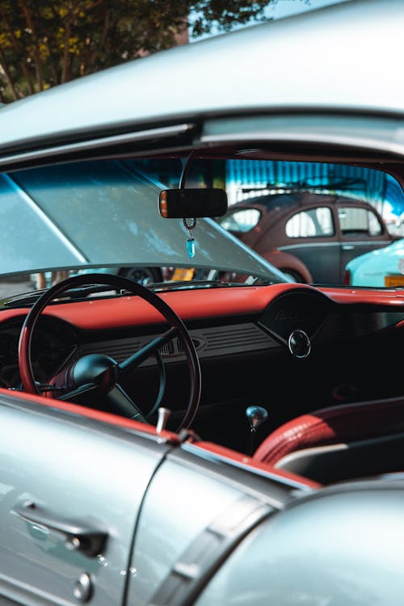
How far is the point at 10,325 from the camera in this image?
8.43 ft

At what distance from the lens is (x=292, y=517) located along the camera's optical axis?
114 centimetres

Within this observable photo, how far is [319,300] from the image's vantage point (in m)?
3.30

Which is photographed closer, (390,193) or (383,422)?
(383,422)

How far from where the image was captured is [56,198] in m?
2.26

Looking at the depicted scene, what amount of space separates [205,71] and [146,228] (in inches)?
71.2

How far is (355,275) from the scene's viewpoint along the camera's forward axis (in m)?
7.62

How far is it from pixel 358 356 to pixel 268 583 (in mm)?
2236

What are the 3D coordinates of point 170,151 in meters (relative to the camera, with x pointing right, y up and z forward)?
(-0.06, 0.27, 1.29)

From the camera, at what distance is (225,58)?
3.64 feet

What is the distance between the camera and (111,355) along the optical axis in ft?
9.61

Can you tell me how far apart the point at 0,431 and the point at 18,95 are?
551 inches

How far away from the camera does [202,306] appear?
3168mm

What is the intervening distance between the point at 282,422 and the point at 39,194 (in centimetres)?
150

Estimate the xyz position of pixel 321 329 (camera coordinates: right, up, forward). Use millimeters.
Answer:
(541, -118, 3254)

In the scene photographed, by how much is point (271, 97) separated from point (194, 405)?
1.18 m

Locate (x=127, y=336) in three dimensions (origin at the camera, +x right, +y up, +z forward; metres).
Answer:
(-0.31, -0.14, 2.97)

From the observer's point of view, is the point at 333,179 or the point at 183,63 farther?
the point at 333,179

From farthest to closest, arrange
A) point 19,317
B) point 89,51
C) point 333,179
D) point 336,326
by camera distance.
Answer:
1. point 89,51
2. point 333,179
3. point 336,326
4. point 19,317

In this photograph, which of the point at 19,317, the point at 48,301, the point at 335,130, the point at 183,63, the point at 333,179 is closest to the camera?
the point at 335,130

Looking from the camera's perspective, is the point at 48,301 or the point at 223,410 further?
the point at 223,410

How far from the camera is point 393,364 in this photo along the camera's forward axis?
307 cm

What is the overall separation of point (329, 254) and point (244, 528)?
34.2ft
